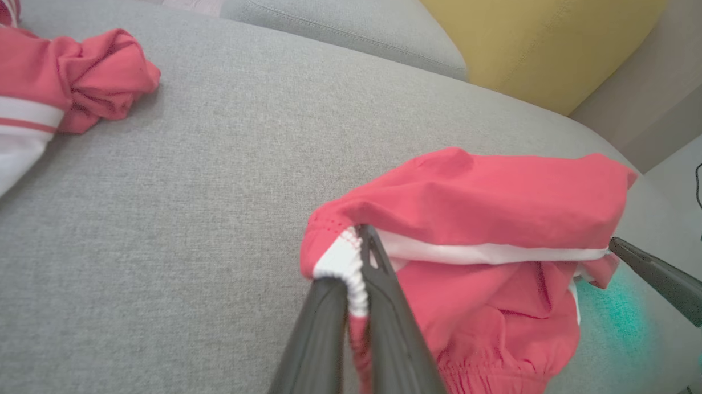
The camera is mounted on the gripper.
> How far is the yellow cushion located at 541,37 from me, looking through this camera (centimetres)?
60.1 cm
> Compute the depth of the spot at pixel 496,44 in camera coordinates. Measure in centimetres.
67.9 cm
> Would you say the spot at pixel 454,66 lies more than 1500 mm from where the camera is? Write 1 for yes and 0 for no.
0
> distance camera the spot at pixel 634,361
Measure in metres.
0.237 m
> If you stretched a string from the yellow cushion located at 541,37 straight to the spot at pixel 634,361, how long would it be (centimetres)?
64.0 cm
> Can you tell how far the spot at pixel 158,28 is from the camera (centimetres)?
27.5 cm
